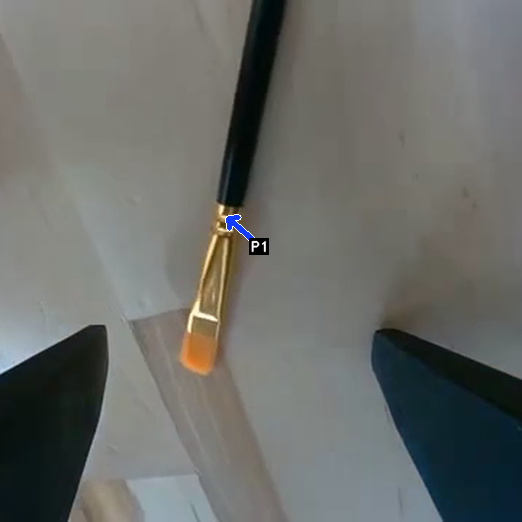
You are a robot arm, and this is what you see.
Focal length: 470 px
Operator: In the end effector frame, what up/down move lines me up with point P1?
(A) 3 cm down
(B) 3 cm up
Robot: B
